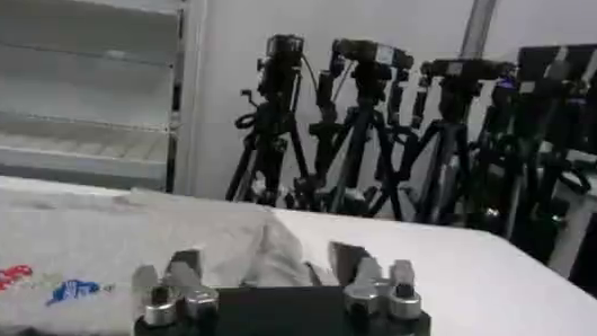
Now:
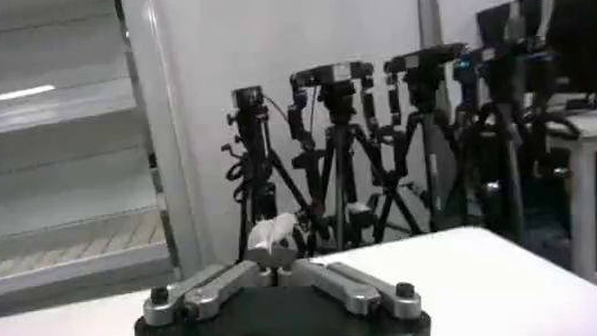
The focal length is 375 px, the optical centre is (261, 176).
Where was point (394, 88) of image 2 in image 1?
[424, 91]
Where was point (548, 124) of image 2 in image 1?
[563, 171]
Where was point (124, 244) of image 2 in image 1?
[118, 153]
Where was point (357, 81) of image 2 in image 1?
[394, 70]
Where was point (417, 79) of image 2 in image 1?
[450, 89]
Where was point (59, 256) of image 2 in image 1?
[46, 144]
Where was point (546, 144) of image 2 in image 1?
[554, 189]
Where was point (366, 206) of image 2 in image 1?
[362, 196]
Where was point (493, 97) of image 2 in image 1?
[516, 132]
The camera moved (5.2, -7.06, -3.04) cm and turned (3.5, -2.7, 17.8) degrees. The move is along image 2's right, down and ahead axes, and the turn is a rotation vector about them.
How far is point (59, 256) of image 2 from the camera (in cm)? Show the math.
Same point in image 1: (46, 144)
Lens distortion: small
With the camera's turn undone = (46, 144) rotated by (-3.5, 2.7, -17.8) degrees = (72, 230)
Disparity in y = 230 - 256 = -26 px
Pixels from centre = 230 - 176 = 54 px
Depth = (focal length * move down - pixels from centre * move ahead) / disparity = (375 * (-7.06) - 54 * (-3.04)) / (-26) = (-2647.5 - (-164.16)) / (-26) = -2483.34 / (-26) = 95.5 cm
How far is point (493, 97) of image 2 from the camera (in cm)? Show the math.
Same point in image 1: (516, 132)
Lens distortion: small
With the camera's turn undone = (516, 132) rotated by (-3.5, 2.7, -17.8) degrees = (516, 74)
Disparity in x = 516 - 493 = 23 px
Pixels from centre = 516 - 261 = 255 px
Depth = (focal length * move right - pixels from centre * move ahead) / disparity = (375 * 5.2 - 255 * (-3.04)) / 23 = (1950 - (-775.2)) / 23 = 2725.2 / 23 = 118.5 cm
